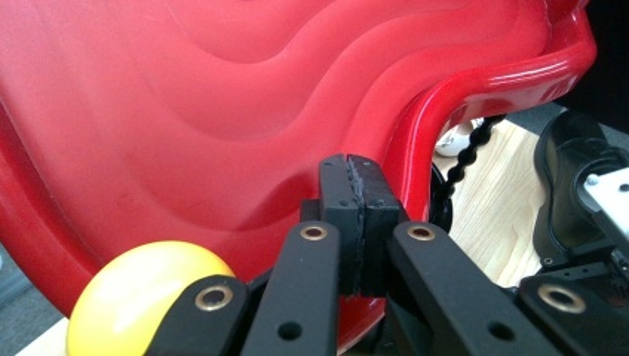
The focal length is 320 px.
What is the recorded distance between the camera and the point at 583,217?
37.1 cm

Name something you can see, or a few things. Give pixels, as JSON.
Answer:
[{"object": "black beaded cord", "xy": [466, 153]}, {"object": "yellow ball", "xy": [143, 291]}]

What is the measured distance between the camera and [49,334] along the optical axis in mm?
378

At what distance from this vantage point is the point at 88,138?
4.34 inches

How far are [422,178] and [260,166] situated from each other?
64 millimetres

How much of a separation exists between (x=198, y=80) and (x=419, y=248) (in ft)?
0.35

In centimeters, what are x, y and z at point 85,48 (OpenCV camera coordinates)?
(-8.1, -4.6, 11.3)

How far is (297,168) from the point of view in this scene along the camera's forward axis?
0.13 metres

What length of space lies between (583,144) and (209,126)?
51.7 centimetres

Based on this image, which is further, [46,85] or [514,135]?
[514,135]

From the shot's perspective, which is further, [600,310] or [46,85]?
[46,85]

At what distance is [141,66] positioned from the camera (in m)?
0.12

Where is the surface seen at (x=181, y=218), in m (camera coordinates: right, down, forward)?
(-0.051, 0.015, 0.123)

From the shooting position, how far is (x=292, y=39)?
14.7 cm

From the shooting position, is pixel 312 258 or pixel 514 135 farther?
pixel 514 135

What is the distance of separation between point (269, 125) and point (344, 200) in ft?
0.22

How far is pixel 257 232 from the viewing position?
12.4cm

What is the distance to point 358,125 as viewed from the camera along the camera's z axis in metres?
0.15
